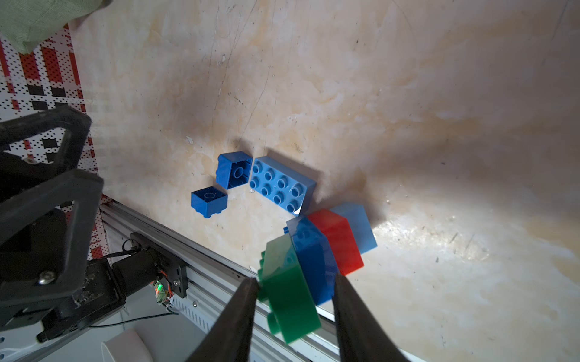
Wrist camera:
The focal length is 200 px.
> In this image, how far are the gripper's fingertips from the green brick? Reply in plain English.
Roughly 0.4 in.
